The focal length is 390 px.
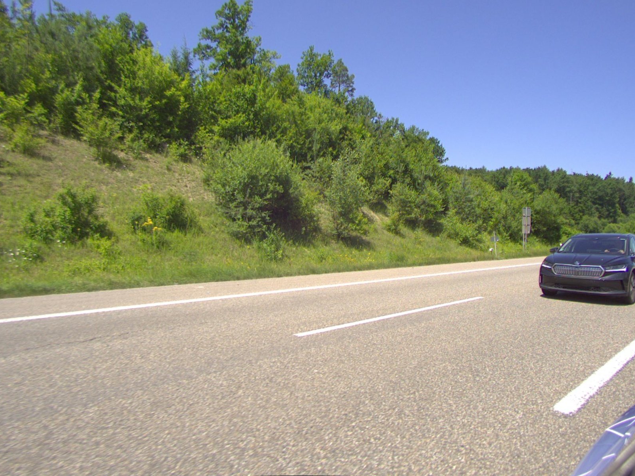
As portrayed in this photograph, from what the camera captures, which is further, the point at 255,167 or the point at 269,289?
the point at 255,167

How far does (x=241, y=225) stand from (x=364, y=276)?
25.3 feet

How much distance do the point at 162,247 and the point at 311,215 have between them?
872cm

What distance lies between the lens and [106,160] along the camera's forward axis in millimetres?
19704

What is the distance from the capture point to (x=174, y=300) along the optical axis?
8.63m

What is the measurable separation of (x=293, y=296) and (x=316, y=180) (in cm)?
1942

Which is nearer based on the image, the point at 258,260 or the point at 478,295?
the point at 478,295

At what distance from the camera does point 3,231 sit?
13.2m

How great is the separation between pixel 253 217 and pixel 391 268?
704 cm

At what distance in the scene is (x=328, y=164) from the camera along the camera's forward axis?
27.9m

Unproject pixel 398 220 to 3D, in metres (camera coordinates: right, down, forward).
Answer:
(5.88, -1.22, 29.01)

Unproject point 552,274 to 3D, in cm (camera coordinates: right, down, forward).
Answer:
(590, 89, 1017)

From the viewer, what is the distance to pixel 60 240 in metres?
13.8

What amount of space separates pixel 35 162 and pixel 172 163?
23.5 ft

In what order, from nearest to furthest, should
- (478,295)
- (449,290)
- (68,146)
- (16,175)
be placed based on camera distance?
1. (478,295)
2. (449,290)
3. (16,175)
4. (68,146)

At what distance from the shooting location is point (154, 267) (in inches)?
555

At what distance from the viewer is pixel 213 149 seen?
2355 cm

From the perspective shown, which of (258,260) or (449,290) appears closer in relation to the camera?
(449,290)

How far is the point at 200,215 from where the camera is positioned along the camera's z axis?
63.1 ft

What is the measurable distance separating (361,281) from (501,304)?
4697 mm

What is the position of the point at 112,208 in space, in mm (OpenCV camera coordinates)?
(-8862, -1211, 16701)

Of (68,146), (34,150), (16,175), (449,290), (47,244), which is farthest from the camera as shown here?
(68,146)

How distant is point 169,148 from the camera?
23.6 m
